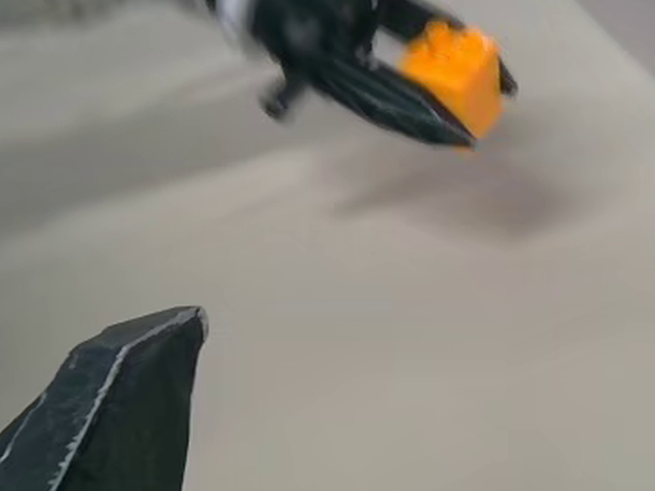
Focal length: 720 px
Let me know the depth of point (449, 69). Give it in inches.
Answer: 11.8in
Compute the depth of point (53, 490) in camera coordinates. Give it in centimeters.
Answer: 6.1cm
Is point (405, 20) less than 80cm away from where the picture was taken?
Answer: yes
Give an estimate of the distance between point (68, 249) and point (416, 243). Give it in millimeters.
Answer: 162mm
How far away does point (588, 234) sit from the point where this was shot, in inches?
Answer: 12.3in
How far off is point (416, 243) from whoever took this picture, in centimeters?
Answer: 32.0cm
